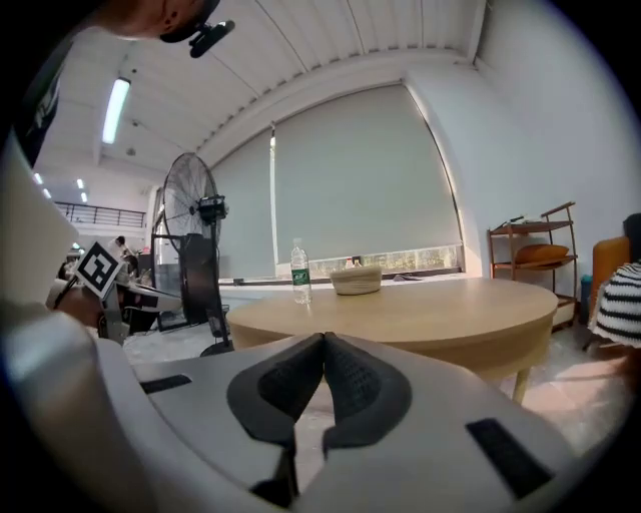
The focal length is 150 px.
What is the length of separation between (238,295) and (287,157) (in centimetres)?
187.7

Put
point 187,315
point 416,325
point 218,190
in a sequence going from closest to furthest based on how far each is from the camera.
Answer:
point 416,325 < point 187,315 < point 218,190

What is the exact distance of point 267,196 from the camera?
1.862m

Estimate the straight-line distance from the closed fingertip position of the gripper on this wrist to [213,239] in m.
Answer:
1.190

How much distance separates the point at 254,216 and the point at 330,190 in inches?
42.81

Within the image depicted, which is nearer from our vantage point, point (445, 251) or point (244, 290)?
point (445, 251)

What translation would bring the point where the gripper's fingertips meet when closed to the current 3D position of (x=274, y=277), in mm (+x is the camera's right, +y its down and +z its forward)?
(-561, 220, 1710)

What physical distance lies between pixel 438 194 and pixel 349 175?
2.930ft

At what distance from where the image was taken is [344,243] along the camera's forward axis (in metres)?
1.473

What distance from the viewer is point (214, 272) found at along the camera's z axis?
97.4 centimetres

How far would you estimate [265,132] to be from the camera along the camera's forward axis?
1.947m

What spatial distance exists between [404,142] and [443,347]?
1809 mm

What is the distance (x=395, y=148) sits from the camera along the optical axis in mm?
1280

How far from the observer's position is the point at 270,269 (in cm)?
181.8

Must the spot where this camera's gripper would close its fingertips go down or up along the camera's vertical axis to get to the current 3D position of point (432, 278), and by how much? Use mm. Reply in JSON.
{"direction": "down", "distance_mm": 147}

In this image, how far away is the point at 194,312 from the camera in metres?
1.698

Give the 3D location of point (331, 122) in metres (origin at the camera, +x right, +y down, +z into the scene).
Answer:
(0.126, -1.653, 1.541)

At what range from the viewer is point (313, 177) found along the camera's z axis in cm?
161.1

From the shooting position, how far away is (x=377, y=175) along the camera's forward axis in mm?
1355

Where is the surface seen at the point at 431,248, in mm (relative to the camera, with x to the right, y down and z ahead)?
(984, -53, 1182)

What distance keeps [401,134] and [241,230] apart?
2338mm

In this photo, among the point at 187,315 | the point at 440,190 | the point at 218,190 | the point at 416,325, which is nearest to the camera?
the point at 416,325

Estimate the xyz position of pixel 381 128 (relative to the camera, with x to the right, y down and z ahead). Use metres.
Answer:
(0.664, -1.394, 1.325)

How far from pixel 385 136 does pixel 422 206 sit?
86.9 cm

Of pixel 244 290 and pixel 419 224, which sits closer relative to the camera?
pixel 419 224

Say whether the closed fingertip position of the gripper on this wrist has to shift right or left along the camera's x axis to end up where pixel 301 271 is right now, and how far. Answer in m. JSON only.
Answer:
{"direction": "left", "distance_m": 0.060}

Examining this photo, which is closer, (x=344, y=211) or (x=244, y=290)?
(x=344, y=211)
